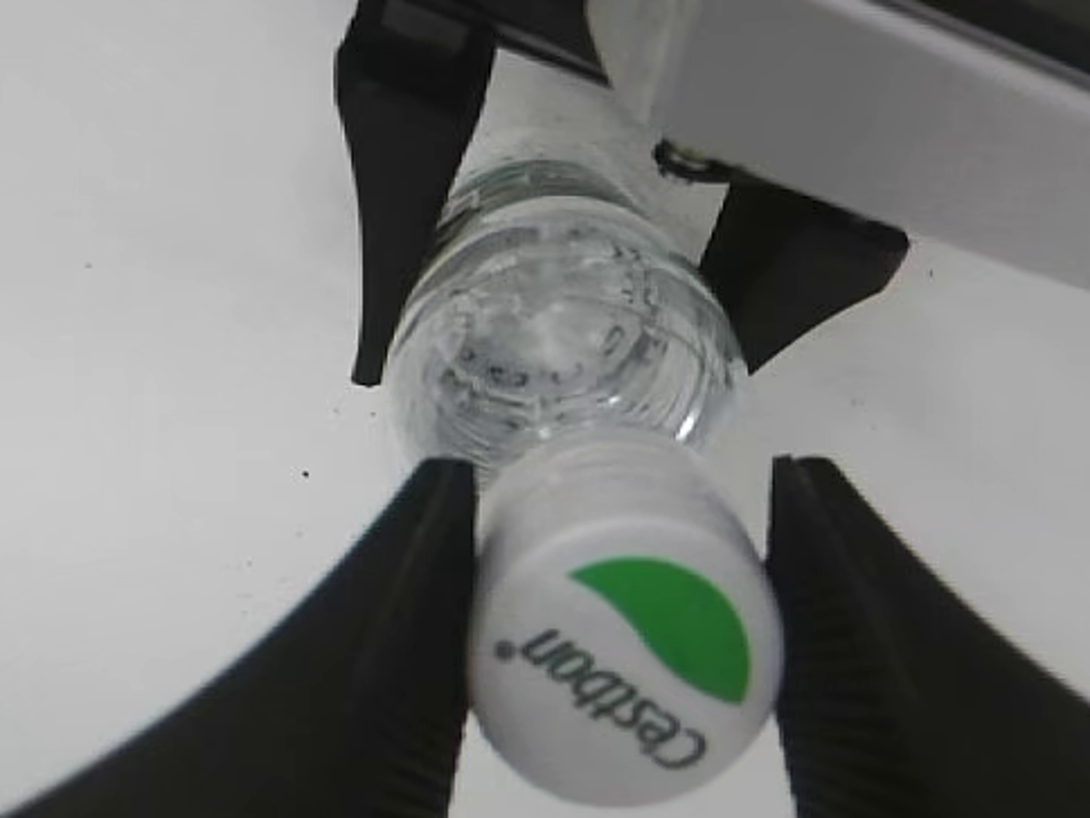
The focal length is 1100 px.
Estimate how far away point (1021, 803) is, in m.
0.06
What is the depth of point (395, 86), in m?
0.17
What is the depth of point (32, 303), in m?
0.26
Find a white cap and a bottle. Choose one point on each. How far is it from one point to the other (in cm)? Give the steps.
White cap: at (624, 645), depth ≈ 10.0 cm
Bottle: at (534, 348), depth ≈ 16.2 cm
Difference in the image plane ≈ 2.9 cm
Depth difference = 16.2 − 10.0 = 6.2 cm
Straight-line distance = √(difference in the image plane² + depth difference²) = √(2.9² + 6.2²) = 6.8 cm
